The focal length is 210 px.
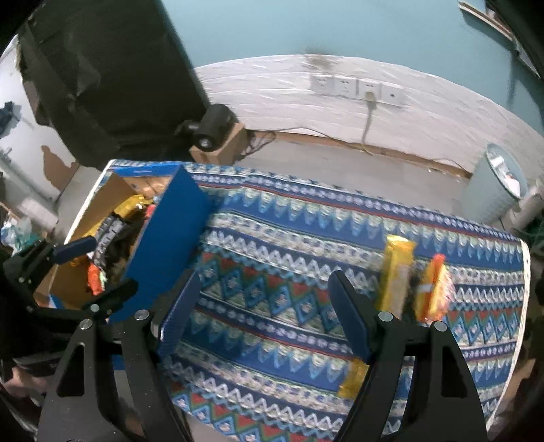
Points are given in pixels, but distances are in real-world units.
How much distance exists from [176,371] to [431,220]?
433 millimetres

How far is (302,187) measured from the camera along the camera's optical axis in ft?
1.036

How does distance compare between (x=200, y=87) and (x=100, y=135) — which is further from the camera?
(x=200, y=87)

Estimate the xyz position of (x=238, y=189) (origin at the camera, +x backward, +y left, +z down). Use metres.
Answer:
(-0.342, 0.040, -0.050)

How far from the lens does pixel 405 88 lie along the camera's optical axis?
18.74 inches

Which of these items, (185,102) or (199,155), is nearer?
(185,102)

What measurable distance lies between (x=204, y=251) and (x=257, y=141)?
0.784m

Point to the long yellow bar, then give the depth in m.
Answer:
(394,275), 0.216 m

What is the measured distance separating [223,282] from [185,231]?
0.093 meters

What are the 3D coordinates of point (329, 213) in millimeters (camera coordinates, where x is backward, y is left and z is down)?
(-297, -97, -10)

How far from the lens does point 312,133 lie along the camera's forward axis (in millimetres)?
853

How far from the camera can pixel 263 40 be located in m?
0.530

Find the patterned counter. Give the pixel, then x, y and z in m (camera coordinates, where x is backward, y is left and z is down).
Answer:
[289, 238], at (-0.299, -0.038, 0.026)

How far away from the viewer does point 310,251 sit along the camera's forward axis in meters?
0.285

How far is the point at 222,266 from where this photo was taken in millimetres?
289

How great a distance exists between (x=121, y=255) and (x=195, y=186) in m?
0.164

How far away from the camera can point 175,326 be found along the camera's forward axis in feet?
0.250

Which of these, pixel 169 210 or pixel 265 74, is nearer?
pixel 169 210

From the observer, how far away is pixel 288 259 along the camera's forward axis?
287 mm
